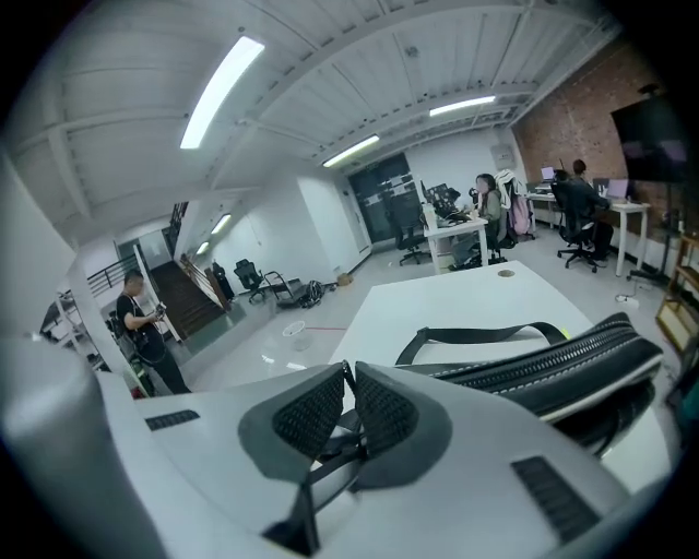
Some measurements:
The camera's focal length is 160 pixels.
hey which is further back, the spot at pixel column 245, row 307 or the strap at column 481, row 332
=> In this photo, of the spot at pixel column 245, row 307 and the strap at column 481, row 332, the more distant one is the spot at pixel column 245, row 307.
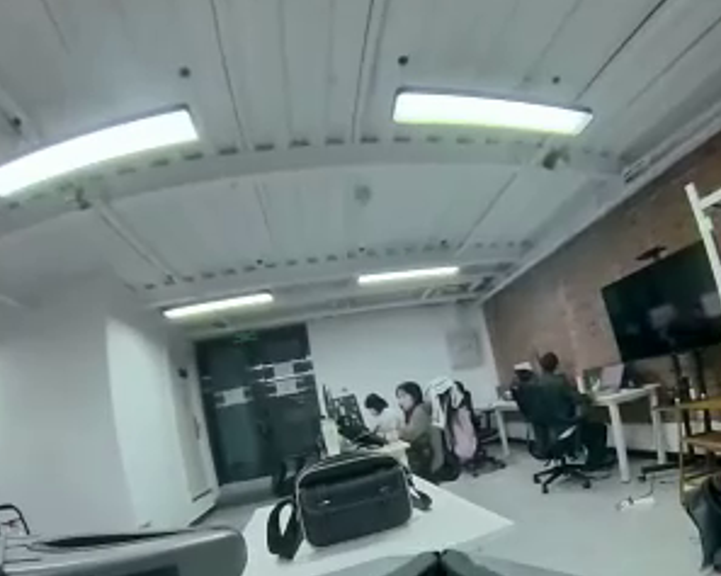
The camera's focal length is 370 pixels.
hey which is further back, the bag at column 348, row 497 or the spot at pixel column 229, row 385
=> In this photo, of the bag at column 348, row 497 and the spot at pixel column 229, row 385, the more distant one is the spot at pixel column 229, row 385.
